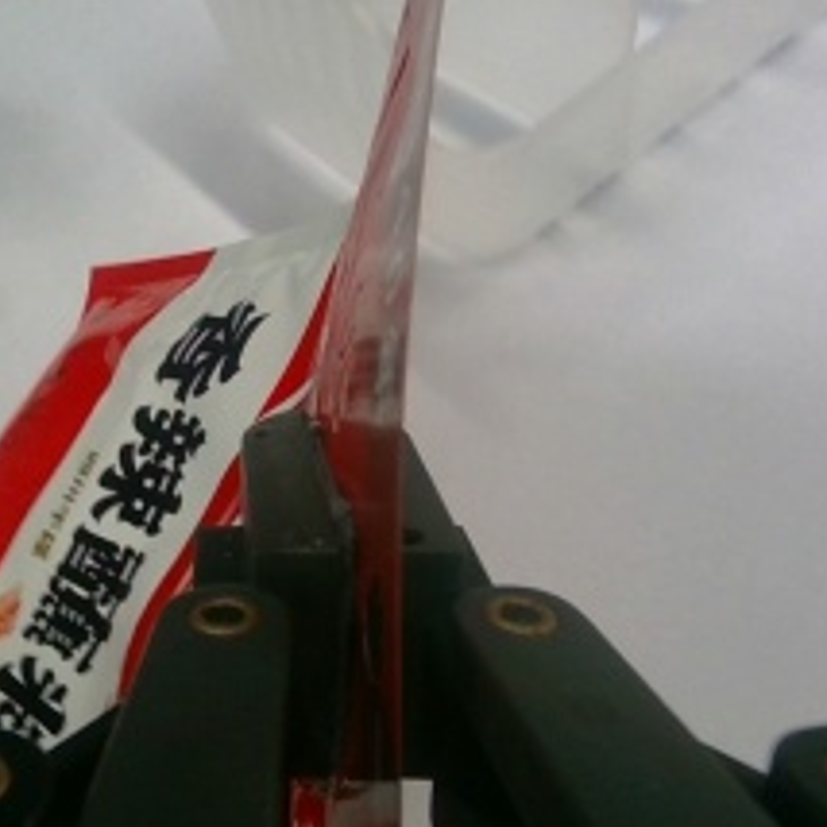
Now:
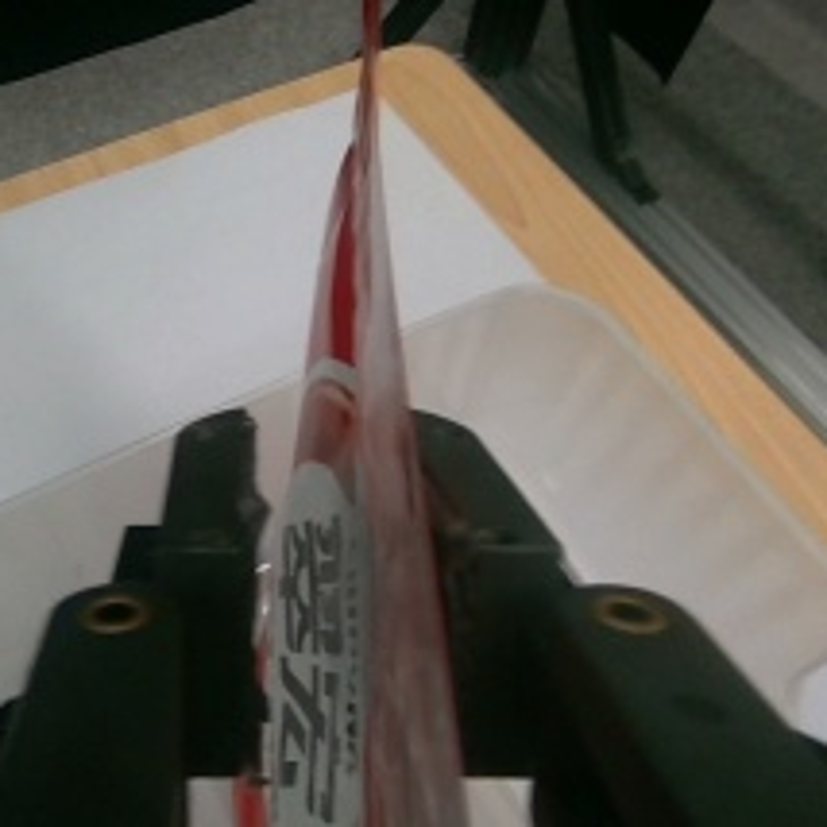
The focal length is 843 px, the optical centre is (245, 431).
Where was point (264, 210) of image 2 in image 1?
out of view
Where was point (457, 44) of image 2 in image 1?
out of view
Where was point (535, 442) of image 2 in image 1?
out of view
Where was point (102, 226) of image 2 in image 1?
out of view
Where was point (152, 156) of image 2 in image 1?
out of view
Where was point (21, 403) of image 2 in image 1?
out of view
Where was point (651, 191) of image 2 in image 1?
out of view
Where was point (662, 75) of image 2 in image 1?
out of view
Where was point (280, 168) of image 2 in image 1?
out of view
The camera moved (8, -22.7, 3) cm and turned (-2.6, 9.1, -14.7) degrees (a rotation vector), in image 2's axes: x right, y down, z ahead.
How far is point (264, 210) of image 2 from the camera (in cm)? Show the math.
In image 1: out of view, so can't triangulate
Estimated depth ≈ 38.9 cm
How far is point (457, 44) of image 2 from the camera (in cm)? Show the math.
In image 1: out of view, so can't triangulate
Estimated depth ≈ 144.3 cm
